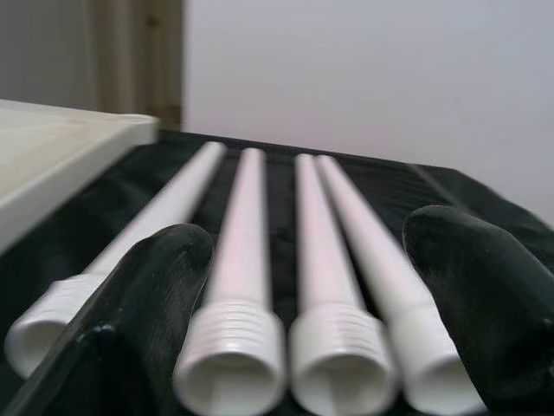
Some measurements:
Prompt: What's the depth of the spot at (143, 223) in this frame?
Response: 0.274 metres

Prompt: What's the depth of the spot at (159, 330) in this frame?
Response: 0.064 metres

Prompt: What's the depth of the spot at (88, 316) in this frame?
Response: 0.058 metres

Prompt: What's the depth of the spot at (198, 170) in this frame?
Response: 0.429 metres

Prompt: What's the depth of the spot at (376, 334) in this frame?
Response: 0.171 metres

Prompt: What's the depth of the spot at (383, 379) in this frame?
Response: 0.156 metres

